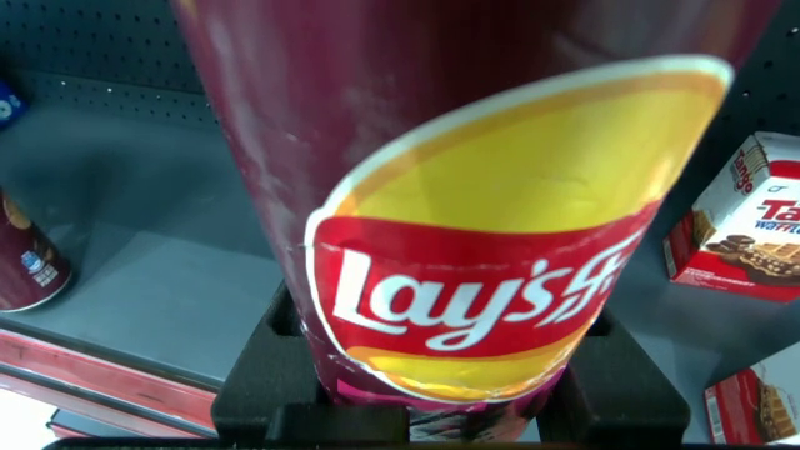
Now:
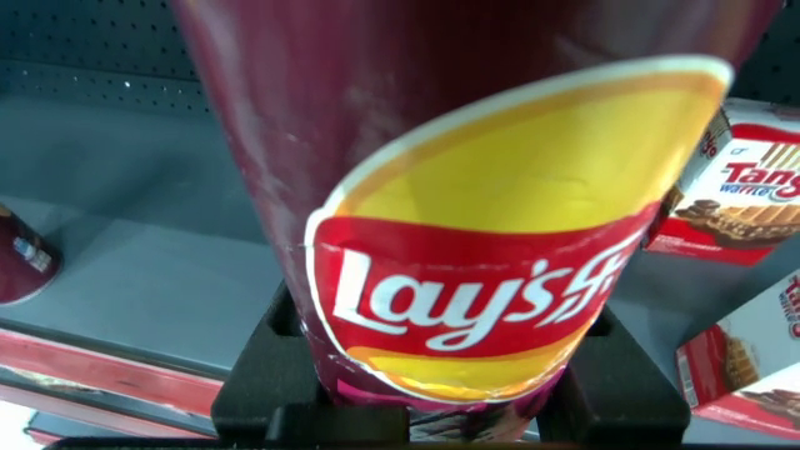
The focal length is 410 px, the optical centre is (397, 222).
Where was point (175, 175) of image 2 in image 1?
[201, 189]
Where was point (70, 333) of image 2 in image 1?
[97, 344]
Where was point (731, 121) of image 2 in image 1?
[770, 158]
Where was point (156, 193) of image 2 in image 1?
[183, 206]
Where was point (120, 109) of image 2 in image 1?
[151, 121]
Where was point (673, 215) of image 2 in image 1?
[704, 249]
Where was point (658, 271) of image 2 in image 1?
[685, 305]
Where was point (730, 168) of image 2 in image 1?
[767, 205]
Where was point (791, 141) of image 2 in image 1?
out of view
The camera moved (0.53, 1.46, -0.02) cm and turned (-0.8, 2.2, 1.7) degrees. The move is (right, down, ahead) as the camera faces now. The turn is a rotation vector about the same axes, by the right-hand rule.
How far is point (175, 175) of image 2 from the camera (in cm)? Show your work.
In image 1: (201, 189)
Lens distortion: small
With the camera's turn undone = (201, 189) rotated by (0.8, -2.2, -1.7) degrees = (180, 189)
Parallax in y = 189 - 175 = 14 px
Pixels from centre = 189 - 222 = -33 px
Depth = (focal length · move down - pixels from centre · move ahead) / parallax = (410 · 1.46 - (-33) · (-0.02)) / 14 = (598.6 - 0.66) / 14 = 597.94 / 14 = 42.7 cm
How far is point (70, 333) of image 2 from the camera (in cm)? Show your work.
In image 1: (97, 344)
Lens distortion: small
With the camera's turn undone = (97, 344) rotated by (0.8, -2.2, -1.7) degrees = (77, 351)
Parallax in y = 351 - 333 = 18 px
Pixels from centre = 351 - 222 = 129 px
Depth = (focal length · move down - pixels from centre · move ahead) / parallax = (410 · 1.46 - 129 · (-0.02)) / 18 = (598.6 - (-2.58)) / 18 = 601.18 / 18 = 33.4 cm
